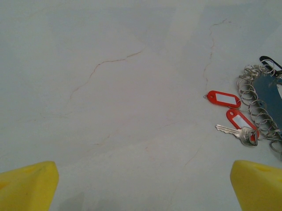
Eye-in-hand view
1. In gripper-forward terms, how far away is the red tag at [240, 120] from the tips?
about 12.7 cm
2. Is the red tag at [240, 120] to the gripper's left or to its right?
right
